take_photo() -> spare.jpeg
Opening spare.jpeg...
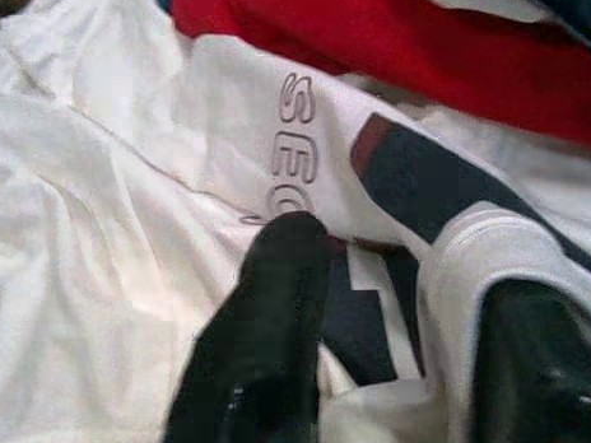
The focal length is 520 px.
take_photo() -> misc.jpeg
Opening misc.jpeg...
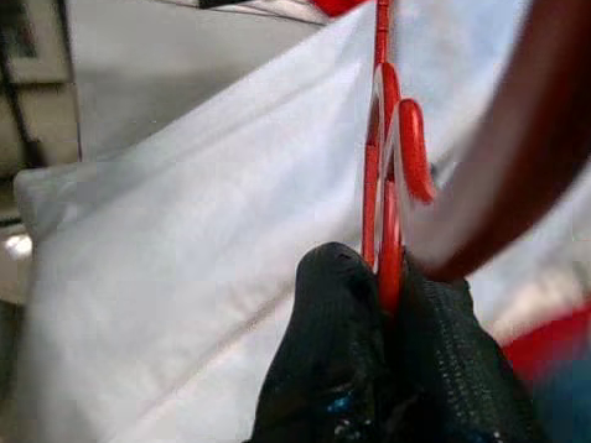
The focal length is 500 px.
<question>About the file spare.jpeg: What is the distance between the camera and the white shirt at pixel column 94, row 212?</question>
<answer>22.2 centimetres</answer>
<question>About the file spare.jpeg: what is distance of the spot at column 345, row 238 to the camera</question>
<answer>14.6 centimetres</answer>
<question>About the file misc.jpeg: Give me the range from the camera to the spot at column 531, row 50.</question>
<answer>4.7 centimetres</answer>
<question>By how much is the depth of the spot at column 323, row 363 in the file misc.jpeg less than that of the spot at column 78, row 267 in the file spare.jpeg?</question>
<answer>14.2 centimetres</answer>
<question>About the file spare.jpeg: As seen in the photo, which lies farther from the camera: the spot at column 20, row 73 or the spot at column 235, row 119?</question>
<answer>the spot at column 20, row 73</answer>
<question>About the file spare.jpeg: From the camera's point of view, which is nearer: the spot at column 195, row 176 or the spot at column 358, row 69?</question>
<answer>the spot at column 358, row 69</answer>
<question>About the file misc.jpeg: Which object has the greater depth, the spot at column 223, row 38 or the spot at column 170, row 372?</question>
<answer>the spot at column 223, row 38</answer>
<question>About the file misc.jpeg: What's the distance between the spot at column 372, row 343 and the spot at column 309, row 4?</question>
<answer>51.6 centimetres</answer>
